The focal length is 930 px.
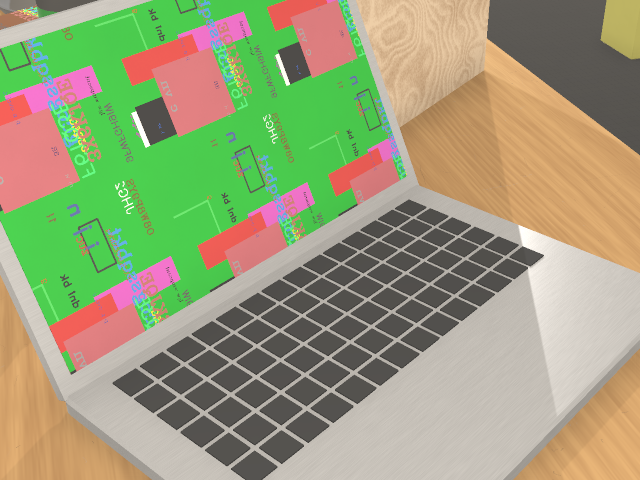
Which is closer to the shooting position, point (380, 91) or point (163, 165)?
point (163, 165)

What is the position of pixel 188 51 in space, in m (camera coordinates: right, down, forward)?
(-0.080, -0.114, 0.562)

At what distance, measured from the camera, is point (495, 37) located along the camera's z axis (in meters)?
2.734

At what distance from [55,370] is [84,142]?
125 millimetres

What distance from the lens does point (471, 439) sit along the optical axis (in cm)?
46.7

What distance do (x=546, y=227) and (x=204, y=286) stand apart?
25.3cm

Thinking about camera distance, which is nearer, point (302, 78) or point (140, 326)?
point (140, 326)

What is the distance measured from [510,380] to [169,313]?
19.8 cm

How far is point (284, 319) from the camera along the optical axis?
552 mm

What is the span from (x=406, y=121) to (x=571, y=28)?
216.0 cm

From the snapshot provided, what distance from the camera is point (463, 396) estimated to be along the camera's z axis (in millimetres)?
494

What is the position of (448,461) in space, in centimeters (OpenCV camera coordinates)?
(6.3, 10.9, 45.5)

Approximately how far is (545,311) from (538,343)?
0.032 metres

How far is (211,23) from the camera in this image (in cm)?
57.5

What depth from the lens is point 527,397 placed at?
0.493 meters

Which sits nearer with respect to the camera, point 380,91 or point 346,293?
point 346,293

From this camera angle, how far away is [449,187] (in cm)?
70.9

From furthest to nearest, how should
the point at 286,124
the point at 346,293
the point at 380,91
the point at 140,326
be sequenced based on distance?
the point at 380,91 > the point at 286,124 > the point at 346,293 > the point at 140,326

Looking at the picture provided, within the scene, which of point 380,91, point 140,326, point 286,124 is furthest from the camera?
point 380,91

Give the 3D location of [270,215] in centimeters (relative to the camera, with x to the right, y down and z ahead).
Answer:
(-3.2, -1.6, 59.7)

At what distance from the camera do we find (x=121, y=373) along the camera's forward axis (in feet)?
1.690

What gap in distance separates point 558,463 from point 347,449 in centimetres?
10.7

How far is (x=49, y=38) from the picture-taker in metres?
0.504
